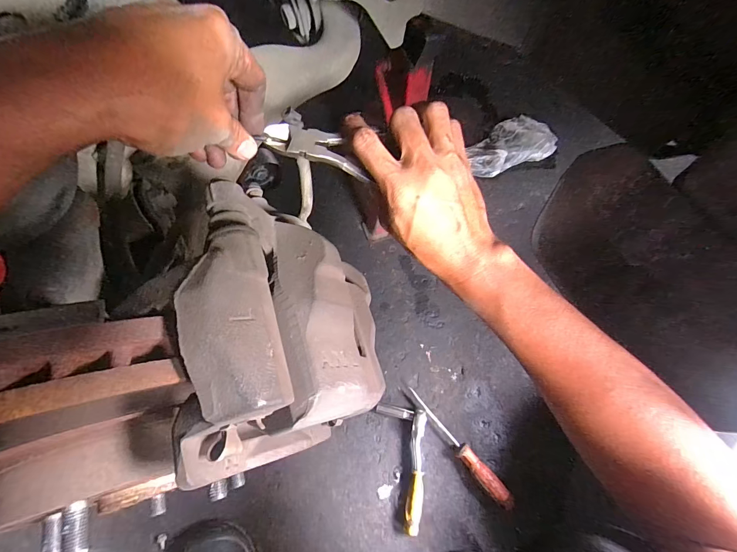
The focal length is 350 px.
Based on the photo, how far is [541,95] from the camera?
796mm

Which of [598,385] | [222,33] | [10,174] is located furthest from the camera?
[598,385]

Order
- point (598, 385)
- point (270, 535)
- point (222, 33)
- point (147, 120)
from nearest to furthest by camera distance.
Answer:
point (147, 120) → point (222, 33) → point (598, 385) → point (270, 535)

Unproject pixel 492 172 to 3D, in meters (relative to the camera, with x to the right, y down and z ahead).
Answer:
(0.274, -0.229, 0.764)

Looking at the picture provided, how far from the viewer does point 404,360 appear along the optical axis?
0.627m

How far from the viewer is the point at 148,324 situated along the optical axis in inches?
5.86

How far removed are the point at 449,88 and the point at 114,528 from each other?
1088mm

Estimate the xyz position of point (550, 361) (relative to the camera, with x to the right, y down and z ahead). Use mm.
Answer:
(134, 63, 255)

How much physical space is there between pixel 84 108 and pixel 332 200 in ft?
1.984

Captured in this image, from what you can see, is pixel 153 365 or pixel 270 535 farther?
pixel 270 535

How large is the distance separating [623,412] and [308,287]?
0.742ft

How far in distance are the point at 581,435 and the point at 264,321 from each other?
24.9 centimetres

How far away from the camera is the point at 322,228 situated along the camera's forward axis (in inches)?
29.09

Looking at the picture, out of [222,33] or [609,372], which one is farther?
[609,372]

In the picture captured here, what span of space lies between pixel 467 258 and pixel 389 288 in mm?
406

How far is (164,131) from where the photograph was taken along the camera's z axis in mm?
170

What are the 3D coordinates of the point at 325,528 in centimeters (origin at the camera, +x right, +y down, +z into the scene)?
(-6.6, 39.4, 54.0)

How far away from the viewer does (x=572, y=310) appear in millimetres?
262

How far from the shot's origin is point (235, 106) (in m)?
0.250

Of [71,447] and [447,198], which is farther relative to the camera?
[447,198]

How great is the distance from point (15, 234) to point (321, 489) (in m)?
0.545

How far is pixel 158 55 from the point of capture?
15.7 centimetres

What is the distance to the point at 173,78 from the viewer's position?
0.161 m
